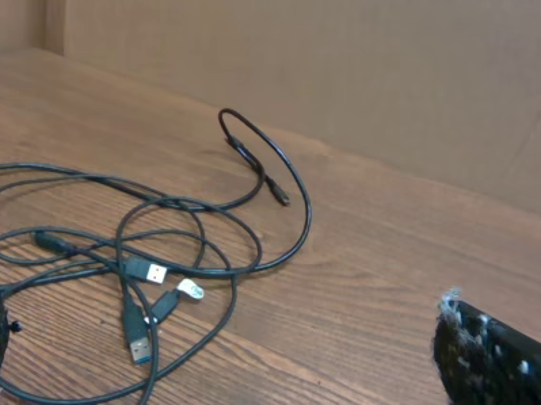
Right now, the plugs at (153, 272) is 247 mm from the gripper tips.
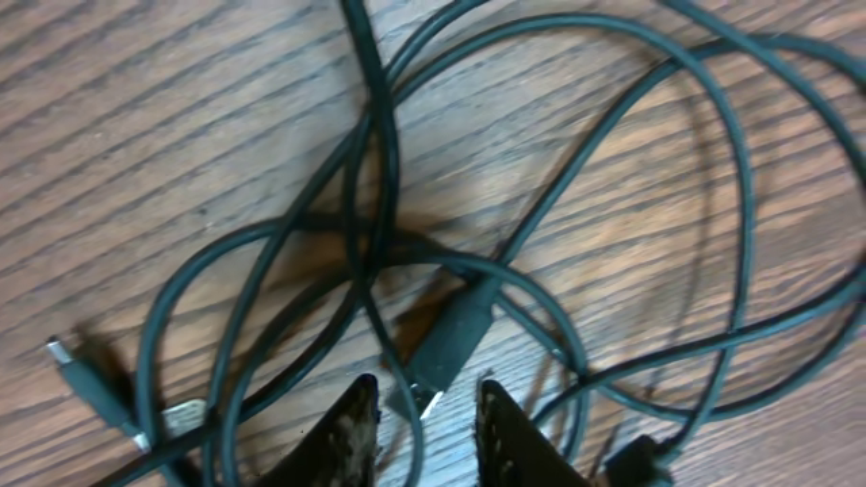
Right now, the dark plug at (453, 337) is 28 mm from the gripper tips.
